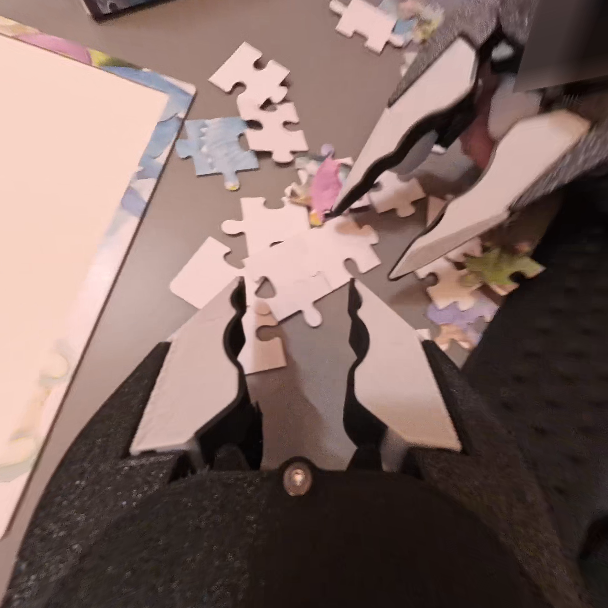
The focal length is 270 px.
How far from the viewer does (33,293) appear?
0.15 metres

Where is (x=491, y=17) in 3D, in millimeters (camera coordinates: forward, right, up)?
(125, 87, 132)

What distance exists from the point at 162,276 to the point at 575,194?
36.1cm

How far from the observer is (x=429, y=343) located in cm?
9.1

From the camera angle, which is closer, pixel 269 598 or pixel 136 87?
pixel 269 598

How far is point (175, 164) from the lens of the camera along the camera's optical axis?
19.1cm

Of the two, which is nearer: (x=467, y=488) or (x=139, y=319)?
(x=467, y=488)

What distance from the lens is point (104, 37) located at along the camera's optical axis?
7.97 inches

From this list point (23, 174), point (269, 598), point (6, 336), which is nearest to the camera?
point (269, 598)

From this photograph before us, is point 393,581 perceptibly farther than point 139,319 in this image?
No

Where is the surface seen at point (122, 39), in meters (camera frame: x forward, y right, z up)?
(0.205, -0.139, 0.202)

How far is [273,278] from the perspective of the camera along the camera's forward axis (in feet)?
0.60

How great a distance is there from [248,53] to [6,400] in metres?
0.29

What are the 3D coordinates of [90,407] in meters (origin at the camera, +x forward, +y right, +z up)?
(0.148, -0.119, -0.058)

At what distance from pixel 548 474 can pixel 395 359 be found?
0.541ft

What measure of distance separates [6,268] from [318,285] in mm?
188

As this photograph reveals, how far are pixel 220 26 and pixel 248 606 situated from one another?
0.34 m

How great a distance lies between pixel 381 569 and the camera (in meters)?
0.04

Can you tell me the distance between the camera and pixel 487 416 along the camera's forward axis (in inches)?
2.69

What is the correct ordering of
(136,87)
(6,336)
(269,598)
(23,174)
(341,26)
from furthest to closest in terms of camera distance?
(341,26) → (136,87) → (23,174) → (6,336) → (269,598)

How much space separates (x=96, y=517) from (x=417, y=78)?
0.685ft

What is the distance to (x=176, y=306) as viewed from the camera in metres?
0.17

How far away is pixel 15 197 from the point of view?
165mm
